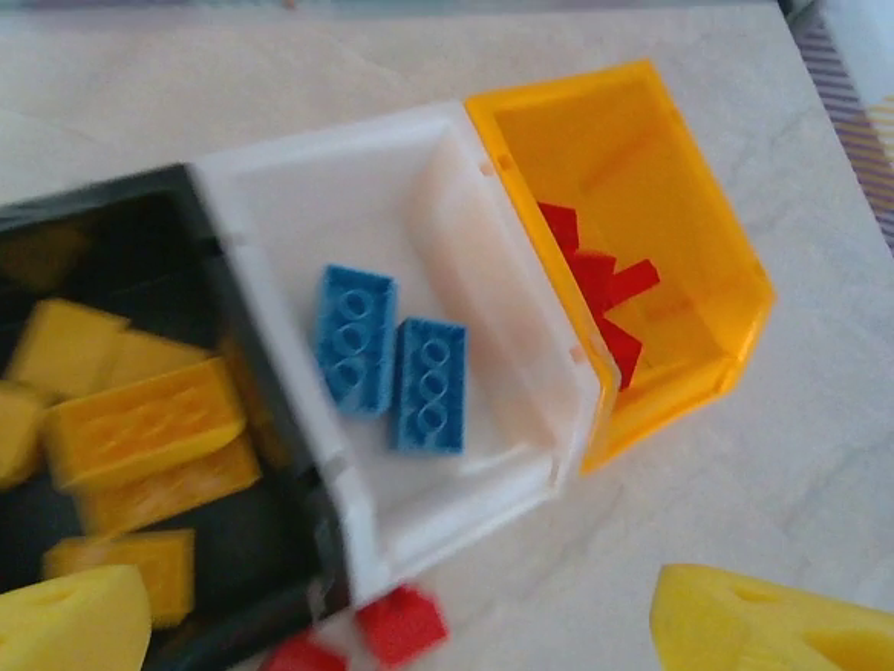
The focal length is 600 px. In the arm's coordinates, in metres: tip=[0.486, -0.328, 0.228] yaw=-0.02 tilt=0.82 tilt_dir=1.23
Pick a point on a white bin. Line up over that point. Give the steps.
White bin: at (375, 201)
Going straight down, the gripper lands at: (261, 575)
Error right in the image ~ 0.042 m
Error up in the image ~ 0.176 m
Image right, in the arm's axes = (cos(yaw), sin(yaw)) = (cos(-0.02), sin(-0.02)) = (1.000, -0.020)
Image up, in the arm's axes = (-sin(yaw), cos(yaw)) = (0.020, 1.000)
Move = error right * image right + error up * image up = 0.042 * (1.000, -0.020) + 0.176 * (0.020, 1.000) = (0.046, 0.175) m
Target = tip + move = (0.486, -0.328) + (0.046, 0.175) = (0.532, -0.153) m
Length of the move = sqrt(0.046**2 + 0.175**2) = 0.181 m
Lined up to begin with (within 0.02 m)? 0.181 >= 0.02, so no
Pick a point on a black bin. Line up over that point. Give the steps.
Black bin: at (259, 543)
Going straight down, the gripper lands at: (261, 575)
Error right in the image ~ -0.001 m
Error up in the image ~ 0.014 m
Image right, in the arm's axes = (cos(yaw), sin(yaw)) = (cos(-0.02), sin(-0.02)) = (1.000, -0.020)
Image up, in the arm's axes = (-sin(yaw), cos(yaw)) = (0.020, 1.000)
Move = error right * image right + error up * image up = -0.001 * (1.000, -0.020) + 0.014 * (0.020, 1.000) = (-0.001, 0.014) m
Target = tip + move = (0.486, -0.328) + (-0.001, 0.014) = (0.485, -0.314) m
Length of the move = sqrt((-0.001)**2 + 0.014**2) = 0.014 m
Lined up to begin with (within 0.02 m)? 0.014 < 0.02, so yes
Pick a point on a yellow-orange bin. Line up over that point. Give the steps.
Yellow-orange bin: at (634, 170)
Going straight down, the gripper lands at: (261, 575)
Error right in the image ~ 0.187 m
Error up in the image ~ 0.213 m
Image right, in the arm's axes = (cos(yaw), sin(yaw)) = (cos(-0.02), sin(-0.02)) = (1.000, -0.020)
Image up, in the arm's axes = (-sin(yaw), cos(yaw)) = (0.020, 1.000)
Move = error right * image right + error up * image up = 0.187 * (1.000, -0.020) + 0.213 * (0.020, 1.000) = (0.191, 0.209) m
Target = tip + move = (0.486, -0.328) + (0.191, 0.209) = (0.677, -0.119) m
Length of the move = sqrt(0.191**2 + 0.209**2) = 0.283 m
Lined up to begin with (within 0.02 m)? 0.283 >= 0.02, so no
